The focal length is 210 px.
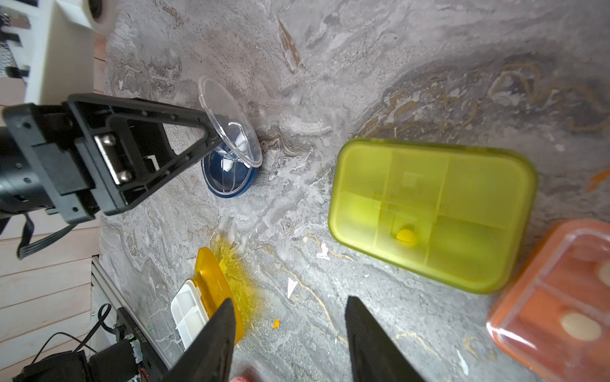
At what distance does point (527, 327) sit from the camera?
0.360 feet

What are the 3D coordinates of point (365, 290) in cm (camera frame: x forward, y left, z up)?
(16.5, -4.5, -7.0)

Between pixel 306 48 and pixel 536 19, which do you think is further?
pixel 306 48

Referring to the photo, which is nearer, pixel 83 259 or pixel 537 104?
pixel 537 104

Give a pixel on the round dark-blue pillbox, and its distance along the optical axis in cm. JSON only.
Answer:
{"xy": [229, 175], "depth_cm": 21.7}

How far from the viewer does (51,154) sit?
100 mm

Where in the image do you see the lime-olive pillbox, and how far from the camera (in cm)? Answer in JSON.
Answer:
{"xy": [429, 211], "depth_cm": 12.2}

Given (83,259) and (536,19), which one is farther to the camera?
(83,259)

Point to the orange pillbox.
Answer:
[562, 298]

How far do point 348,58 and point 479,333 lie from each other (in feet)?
0.616

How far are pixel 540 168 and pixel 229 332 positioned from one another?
16.6cm

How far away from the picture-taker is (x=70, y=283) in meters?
0.500

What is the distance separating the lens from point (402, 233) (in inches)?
5.12

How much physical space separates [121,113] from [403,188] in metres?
0.167

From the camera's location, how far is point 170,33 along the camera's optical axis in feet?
0.968

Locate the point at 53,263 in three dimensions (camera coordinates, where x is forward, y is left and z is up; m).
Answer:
(0.466, 0.586, -0.158)

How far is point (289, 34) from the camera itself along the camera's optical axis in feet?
0.627

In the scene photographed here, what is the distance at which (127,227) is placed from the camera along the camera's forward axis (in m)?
0.400

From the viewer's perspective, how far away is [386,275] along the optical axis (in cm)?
15.7

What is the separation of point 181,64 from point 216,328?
0.325 meters
